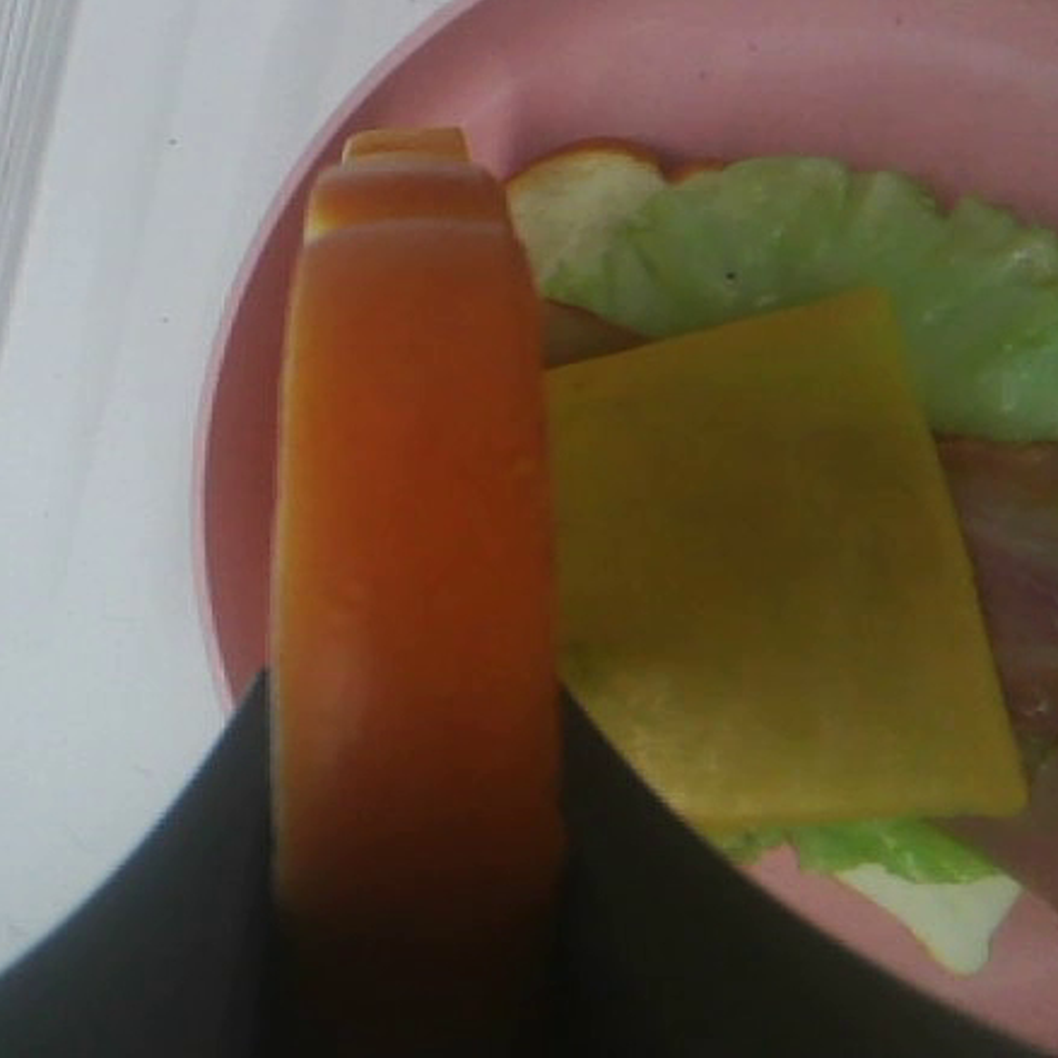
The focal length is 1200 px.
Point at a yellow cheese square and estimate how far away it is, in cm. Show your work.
Position in the image: (767, 555)
Opposite edges: (692, 334), (832, 870)
Span in pixels = √((832 - 692)² + (870 - 334)²) = 554 px
Actual span ≈ 9.0 cm
Distance from the camera = focal length · actual span / span in pixels = 1200 · 9.0 / 554 = 19.5 cm
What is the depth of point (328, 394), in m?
0.077
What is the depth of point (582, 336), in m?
0.198
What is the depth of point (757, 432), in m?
0.185
